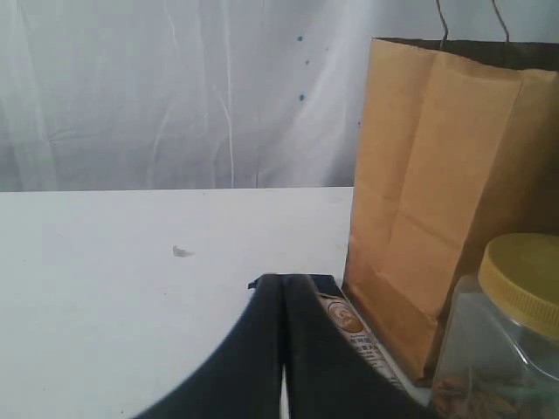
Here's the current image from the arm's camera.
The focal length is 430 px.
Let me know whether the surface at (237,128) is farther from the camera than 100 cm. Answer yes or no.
no
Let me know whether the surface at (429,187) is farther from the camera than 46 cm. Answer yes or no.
no
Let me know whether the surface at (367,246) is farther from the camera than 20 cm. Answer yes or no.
yes
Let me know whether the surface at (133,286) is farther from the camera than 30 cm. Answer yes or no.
yes
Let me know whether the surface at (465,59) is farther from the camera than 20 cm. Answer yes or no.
yes
